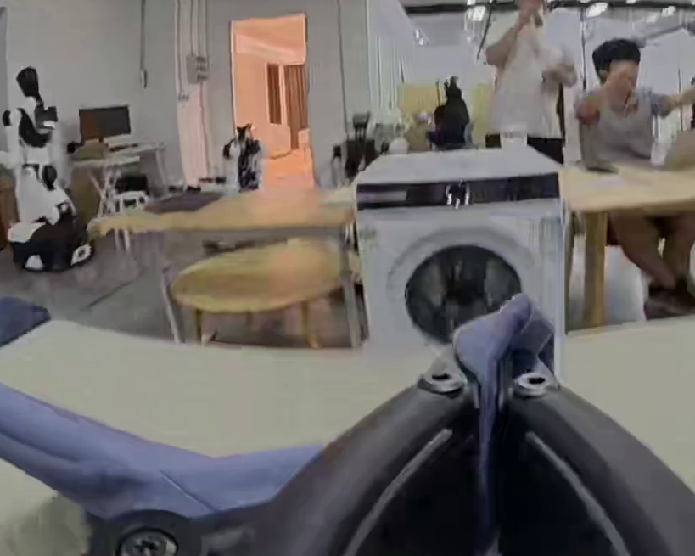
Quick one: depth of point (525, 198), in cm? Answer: ~123 cm
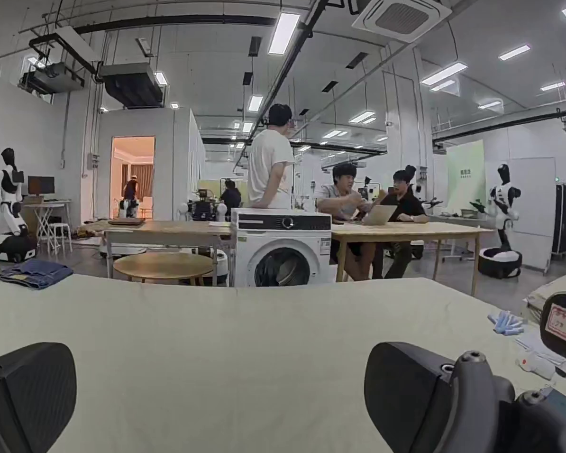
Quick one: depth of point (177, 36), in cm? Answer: ~560 cm
